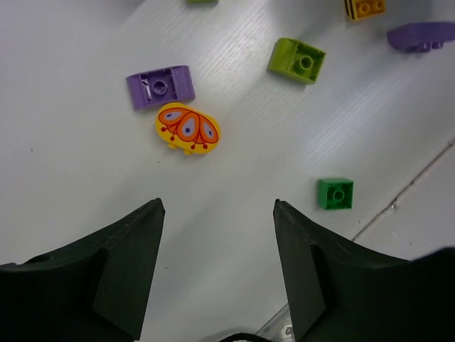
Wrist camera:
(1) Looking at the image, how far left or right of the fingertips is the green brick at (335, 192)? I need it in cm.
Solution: Roughly 12.3 cm to the right.
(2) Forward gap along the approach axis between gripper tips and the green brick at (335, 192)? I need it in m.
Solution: The green brick at (335, 192) is 0.095 m ahead.
